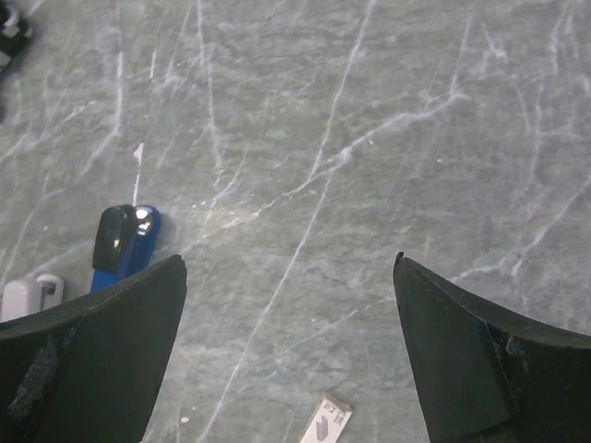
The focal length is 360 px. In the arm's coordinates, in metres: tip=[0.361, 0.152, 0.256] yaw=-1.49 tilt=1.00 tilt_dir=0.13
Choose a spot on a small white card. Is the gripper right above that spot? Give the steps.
Small white card: at (331, 415)
Going straight down, the gripper lands at: (315, 265)
Offset right in the picture ≈ 0.017 m
Offset up in the picture ≈ -0.147 m
Picture right, in the arm's axes = (cos(yaw), sin(yaw)) = (cos(-1.49), sin(-1.49)) = (0.081, -0.997)
Picture up, in the arm's axes = (-sin(yaw), cos(yaw)) = (0.997, 0.081)
Move = offset right * picture right + offset up * picture up = 0.017 * (0.081, -0.997) + (-0.147) * (0.997, 0.081) = (-0.145, -0.029) m
Goal = tip + move = (0.361, 0.152) + (-0.145, -0.029) = (0.216, 0.123) m
Distance to move = sqrt((-0.145)^2 + (-0.029)^2) = 0.148 m
Lined up (within 0.02 m)? 0.148 >= 0.02, so no
